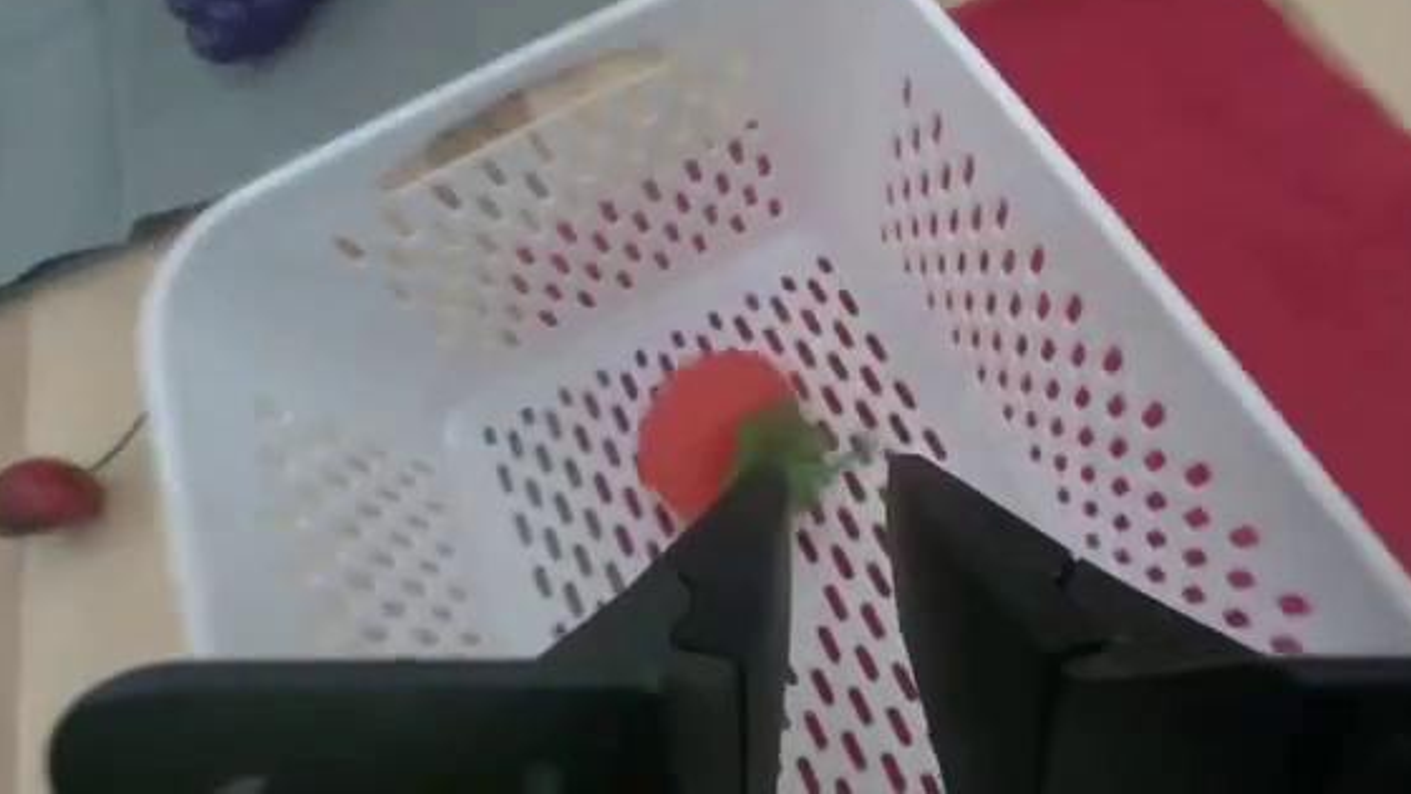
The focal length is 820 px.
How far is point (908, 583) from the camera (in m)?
0.091
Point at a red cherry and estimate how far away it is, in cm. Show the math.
Location: (44, 492)
Endpoints: (36, 457), (48, 529)
Span in the image = sqrt((48 - 36)**2 + (529 - 457)**2) = 73 px
Physical span ~ 1.9 cm
Depth = focal length * physical span / span in the image = 820 * 1.9 / 73 = 21.3 cm
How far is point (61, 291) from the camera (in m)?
0.252
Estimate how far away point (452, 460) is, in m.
0.211
